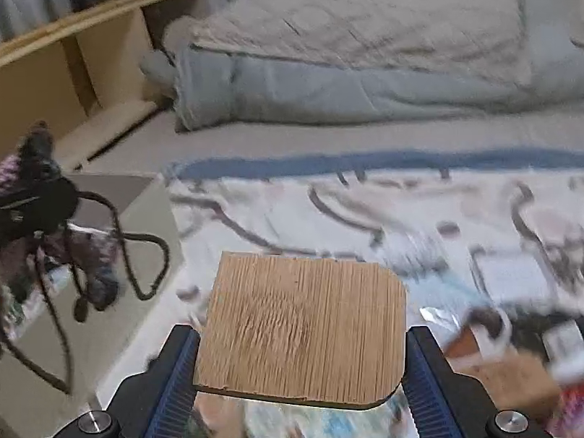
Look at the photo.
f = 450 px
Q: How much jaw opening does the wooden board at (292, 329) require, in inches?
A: Approx. 2.1 inches
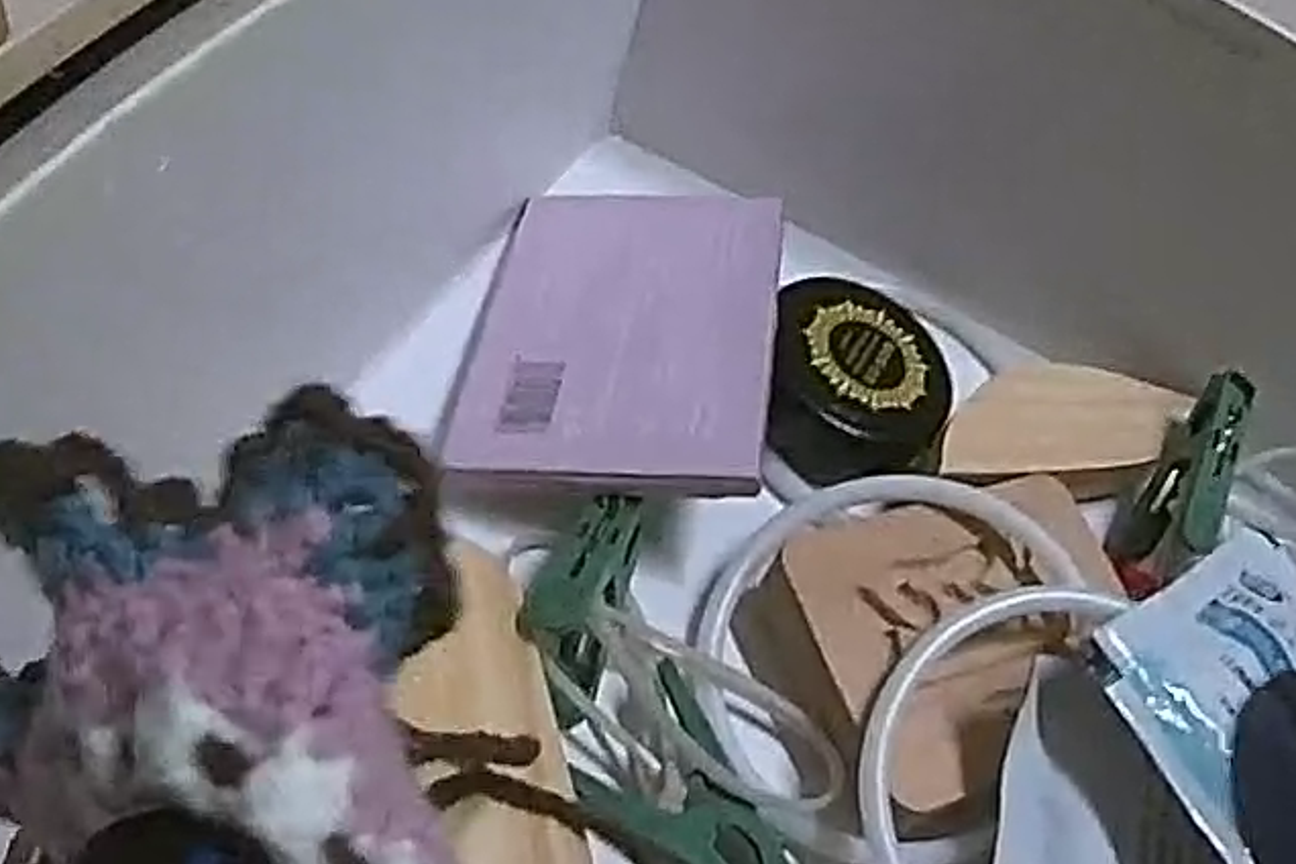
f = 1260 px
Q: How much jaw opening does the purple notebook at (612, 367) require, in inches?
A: Approx. 2.5 inches
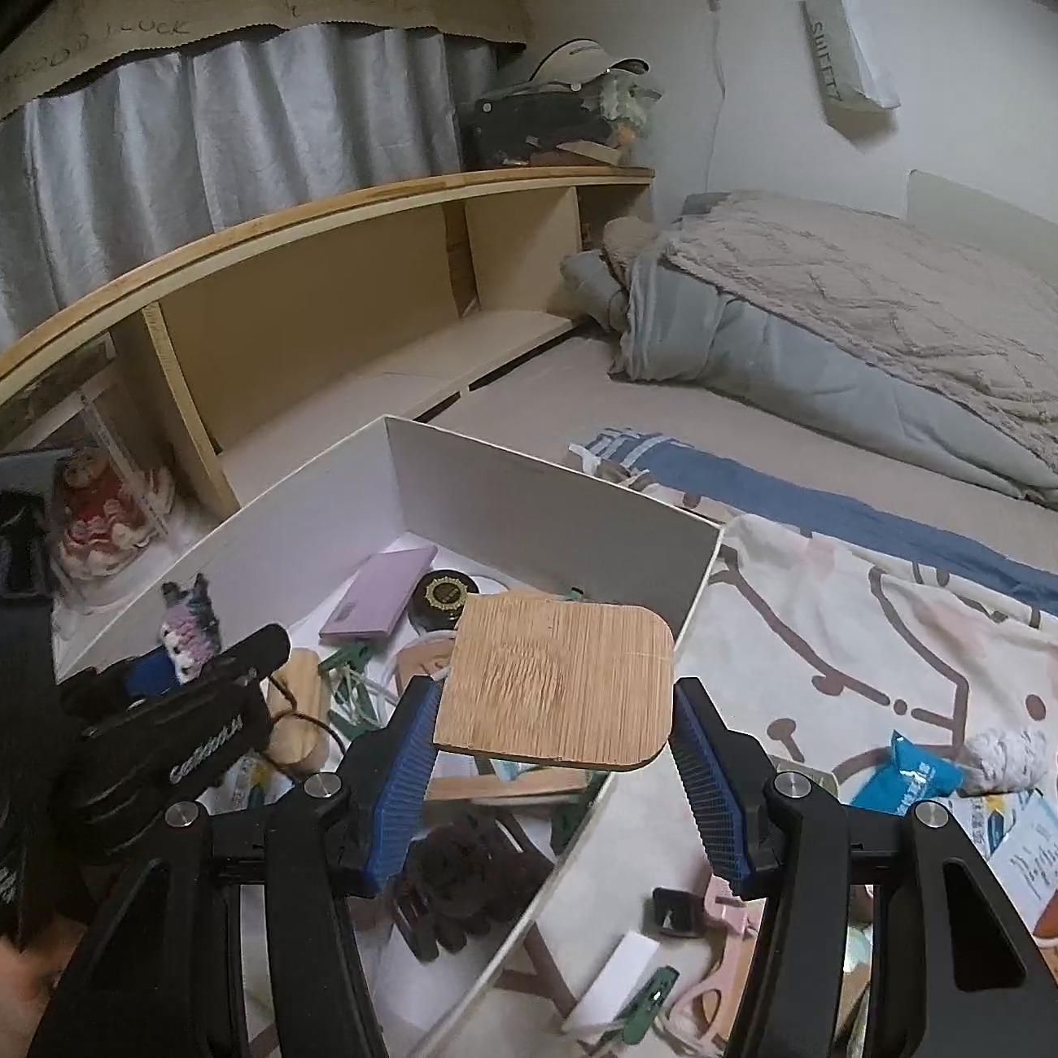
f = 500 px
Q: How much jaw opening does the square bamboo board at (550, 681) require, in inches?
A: Approx. 2.0 inches
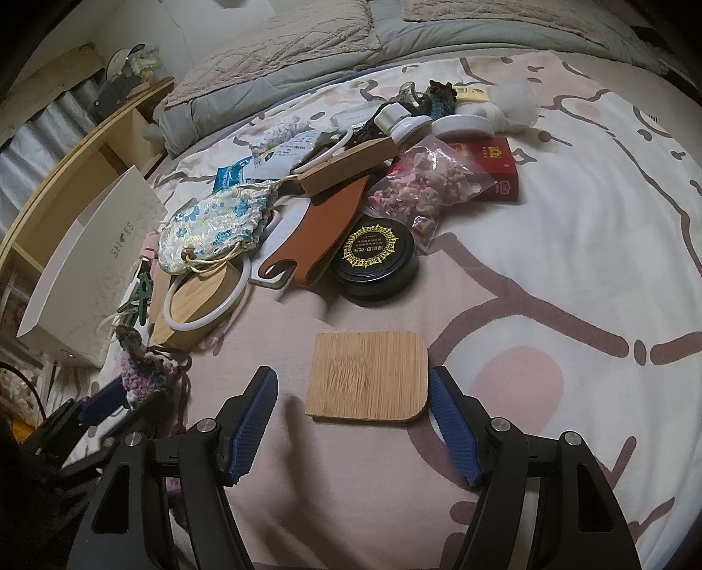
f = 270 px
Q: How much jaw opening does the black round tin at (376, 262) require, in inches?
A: Approx. 1.7 inches
